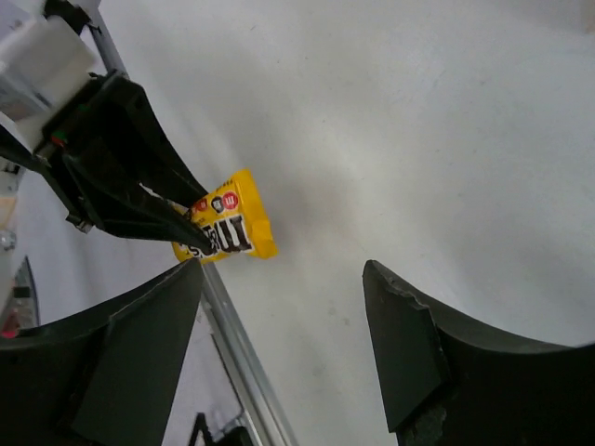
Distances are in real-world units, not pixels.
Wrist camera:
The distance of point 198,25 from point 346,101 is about 28.5 centimeters.
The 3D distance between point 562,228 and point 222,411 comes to 34.5 centimeters.
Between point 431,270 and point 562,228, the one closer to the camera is point 562,228.
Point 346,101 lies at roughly 31.7 centimeters from the camera.
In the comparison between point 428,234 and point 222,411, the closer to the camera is point 428,234.
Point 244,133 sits 39.9 centimeters from the camera.
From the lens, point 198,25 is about 47.9 centimeters away.
